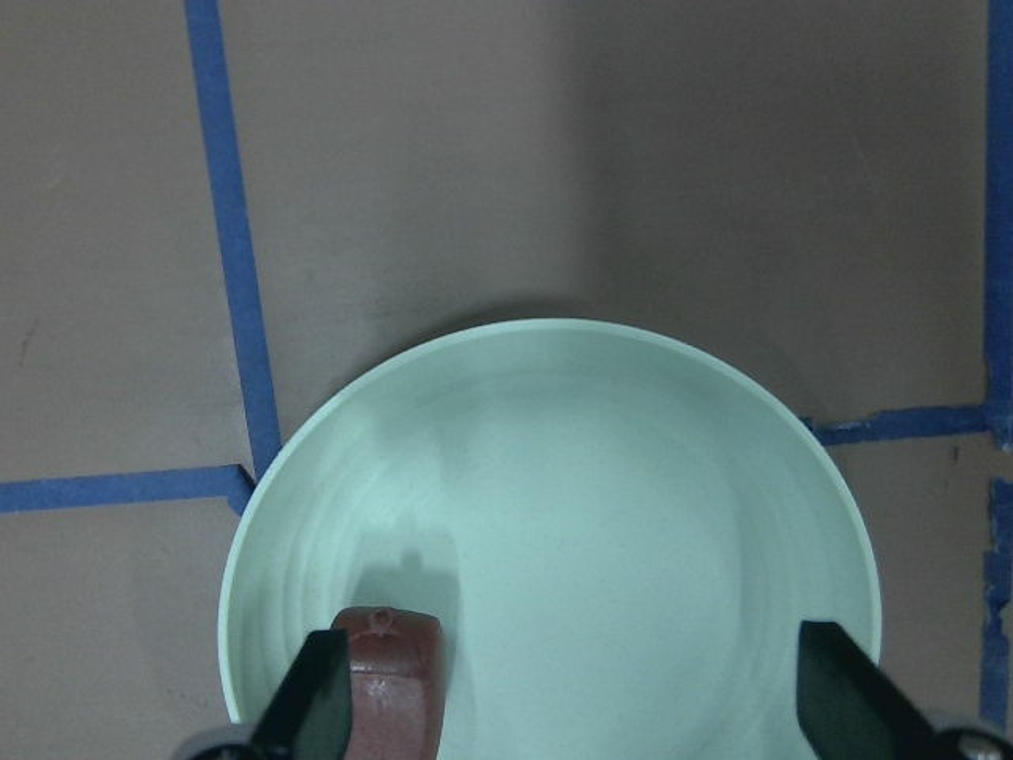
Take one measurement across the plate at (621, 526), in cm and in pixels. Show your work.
Real size ≈ 18.3 cm
Opposite edges: (235, 539), (868, 539)
Size in the image = 868 − 235 = 633 px
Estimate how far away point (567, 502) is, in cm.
23.5
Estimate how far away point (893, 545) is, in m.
0.245
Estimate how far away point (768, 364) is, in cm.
23.4
